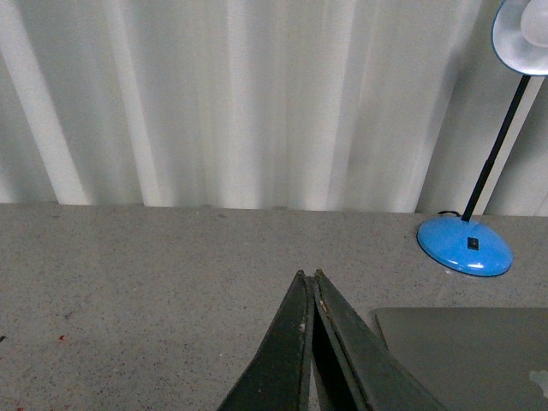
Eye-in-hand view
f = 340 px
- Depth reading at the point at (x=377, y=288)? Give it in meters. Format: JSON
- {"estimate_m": 0.461}
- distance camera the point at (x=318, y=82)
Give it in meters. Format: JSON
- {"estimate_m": 0.503}
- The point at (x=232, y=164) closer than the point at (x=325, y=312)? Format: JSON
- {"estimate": false}
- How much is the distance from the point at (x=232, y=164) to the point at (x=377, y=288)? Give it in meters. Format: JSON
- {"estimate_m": 0.298}
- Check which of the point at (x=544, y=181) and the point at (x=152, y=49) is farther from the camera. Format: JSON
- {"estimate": "point at (x=544, y=181)"}
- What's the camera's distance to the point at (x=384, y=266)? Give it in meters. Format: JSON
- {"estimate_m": 0.500}
